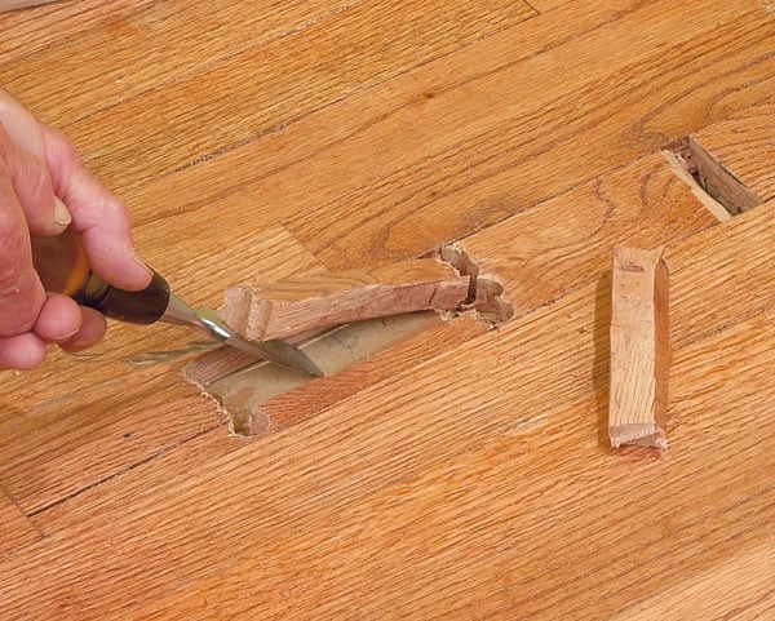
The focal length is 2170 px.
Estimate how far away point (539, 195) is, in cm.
147.0
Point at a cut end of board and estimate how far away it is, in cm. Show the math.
Location: (640, 347)
Opposite edges: (640, 249), (640, 446)
Size in pixels = 446 - 249 = 197 px
Real size ≈ 12.1 cm
Distance = focal length · real size / size in pixels = 2170 · 12.1 / 197 = 133.3 cm
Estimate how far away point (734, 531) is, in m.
1.283
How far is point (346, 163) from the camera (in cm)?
150.7
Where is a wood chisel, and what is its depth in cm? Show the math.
Location: (144, 302)
Opposite edges: (32, 256), (322, 372)
Size in pixels = √((322 - 32)² + (372 - 256)²) = 312 px
Real size ≈ 18.5 cm
Distance = focal length · real size / size in pixels = 2170 · 18.5 / 312 = 128.7 cm
